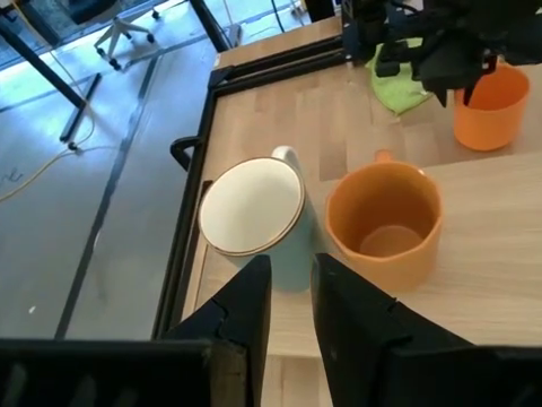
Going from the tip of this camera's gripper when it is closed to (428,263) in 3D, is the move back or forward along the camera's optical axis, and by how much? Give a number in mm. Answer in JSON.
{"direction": "forward", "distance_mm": 186}

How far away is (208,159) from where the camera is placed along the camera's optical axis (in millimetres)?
747

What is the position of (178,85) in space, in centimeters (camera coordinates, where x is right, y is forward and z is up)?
(-64.0, 251.3, 81.7)

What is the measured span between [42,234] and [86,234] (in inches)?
15.10

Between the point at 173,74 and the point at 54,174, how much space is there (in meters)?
1.095

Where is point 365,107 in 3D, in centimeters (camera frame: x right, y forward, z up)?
(17.2, 67.6, 17.5)

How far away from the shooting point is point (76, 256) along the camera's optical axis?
1.961 metres

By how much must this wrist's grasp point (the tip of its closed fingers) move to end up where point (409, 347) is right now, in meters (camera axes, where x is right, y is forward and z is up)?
(0.015, -0.053, -0.002)

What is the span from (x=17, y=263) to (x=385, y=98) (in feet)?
7.586

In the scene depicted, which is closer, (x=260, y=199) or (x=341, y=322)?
(x=341, y=322)

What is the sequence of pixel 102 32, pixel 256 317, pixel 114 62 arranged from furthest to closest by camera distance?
1. pixel 102 32
2. pixel 114 62
3. pixel 256 317

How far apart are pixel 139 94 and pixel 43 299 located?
154.0 cm

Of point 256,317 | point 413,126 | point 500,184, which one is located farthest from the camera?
point 413,126

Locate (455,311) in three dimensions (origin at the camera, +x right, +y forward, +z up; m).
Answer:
(0.157, 0.314, -0.092)

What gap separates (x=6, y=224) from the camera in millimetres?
2369

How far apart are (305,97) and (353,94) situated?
0.098 meters

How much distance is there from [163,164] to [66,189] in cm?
75.6

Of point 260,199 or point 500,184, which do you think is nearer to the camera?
point 260,199

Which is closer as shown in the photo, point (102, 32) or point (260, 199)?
point (260, 199)

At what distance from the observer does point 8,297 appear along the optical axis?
6.496ft

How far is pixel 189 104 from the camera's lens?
2353mm

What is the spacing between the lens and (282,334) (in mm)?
356

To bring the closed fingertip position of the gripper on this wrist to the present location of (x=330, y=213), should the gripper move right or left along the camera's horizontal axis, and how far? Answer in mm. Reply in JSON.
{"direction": "right", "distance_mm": 41}

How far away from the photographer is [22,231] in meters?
2.263

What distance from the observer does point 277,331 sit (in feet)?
1.177

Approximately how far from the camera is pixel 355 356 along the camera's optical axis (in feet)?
0.230

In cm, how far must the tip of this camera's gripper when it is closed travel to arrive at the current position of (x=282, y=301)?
27.6
